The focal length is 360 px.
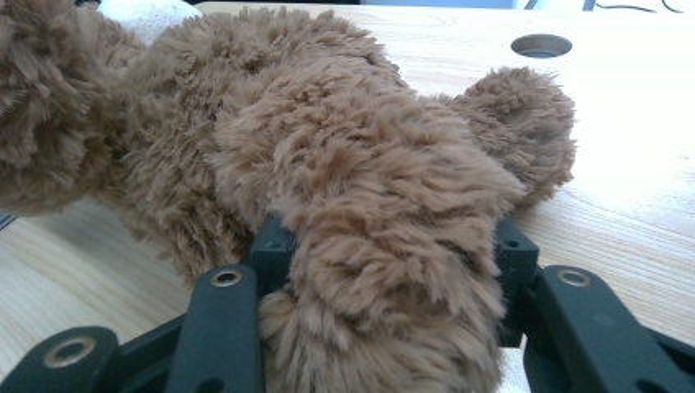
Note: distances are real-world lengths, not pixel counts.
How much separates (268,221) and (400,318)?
0.039 m

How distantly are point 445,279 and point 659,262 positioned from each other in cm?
16.2

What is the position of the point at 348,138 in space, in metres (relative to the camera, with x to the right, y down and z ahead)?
(0.000, -0.013, 0.082)

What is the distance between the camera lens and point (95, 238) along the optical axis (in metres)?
0.234

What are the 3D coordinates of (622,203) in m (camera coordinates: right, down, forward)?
(0.149, 0.004, 0.191)

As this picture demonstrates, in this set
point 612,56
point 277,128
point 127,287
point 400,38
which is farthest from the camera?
point 400,38

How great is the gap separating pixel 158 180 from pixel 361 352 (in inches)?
3.63

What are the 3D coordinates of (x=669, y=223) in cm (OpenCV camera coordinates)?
(16.3, 1.4, 17.9)

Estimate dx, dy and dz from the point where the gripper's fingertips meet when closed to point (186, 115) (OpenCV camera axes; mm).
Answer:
(-63, -34, 8)

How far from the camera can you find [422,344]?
0.212 feet

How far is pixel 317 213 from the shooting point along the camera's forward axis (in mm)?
74

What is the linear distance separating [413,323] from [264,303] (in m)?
0.030

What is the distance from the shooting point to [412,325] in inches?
2.59

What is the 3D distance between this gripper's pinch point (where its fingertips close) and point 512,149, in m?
0.103

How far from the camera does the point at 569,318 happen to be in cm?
5.9

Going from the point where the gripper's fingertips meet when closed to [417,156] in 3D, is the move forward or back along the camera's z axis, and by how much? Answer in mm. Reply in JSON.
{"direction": "back", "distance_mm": 35}

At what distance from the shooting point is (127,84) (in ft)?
0.456

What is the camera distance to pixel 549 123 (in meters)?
0.172

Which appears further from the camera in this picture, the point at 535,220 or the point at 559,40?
the point at 559,40

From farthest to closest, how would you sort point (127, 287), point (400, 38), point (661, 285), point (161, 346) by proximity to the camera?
1. point (400, 38)
2. point (127, 287)
3. point (661, 285)
4. point (161, 346)

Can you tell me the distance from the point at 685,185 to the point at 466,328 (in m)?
0.209

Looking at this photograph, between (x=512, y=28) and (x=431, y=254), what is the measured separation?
37.4 centimetres

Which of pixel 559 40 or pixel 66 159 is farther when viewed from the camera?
pixel 559 40

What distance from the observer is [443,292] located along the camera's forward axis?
0.216 ft

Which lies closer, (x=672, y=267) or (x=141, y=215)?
(x=141, y=215)

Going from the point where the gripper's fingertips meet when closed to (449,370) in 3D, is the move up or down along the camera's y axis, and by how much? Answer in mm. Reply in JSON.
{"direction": "down", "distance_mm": 25}

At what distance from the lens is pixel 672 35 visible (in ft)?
0.991
